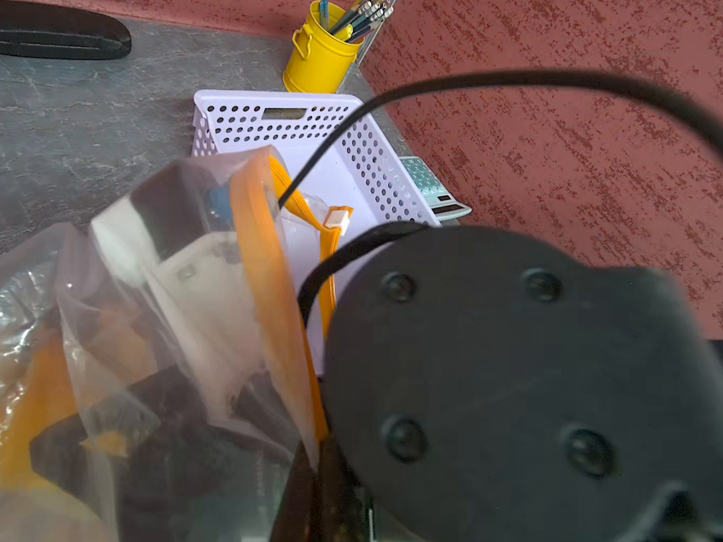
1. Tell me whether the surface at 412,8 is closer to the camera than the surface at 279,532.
no
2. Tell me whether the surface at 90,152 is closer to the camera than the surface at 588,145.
yes
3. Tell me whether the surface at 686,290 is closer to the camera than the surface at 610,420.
no
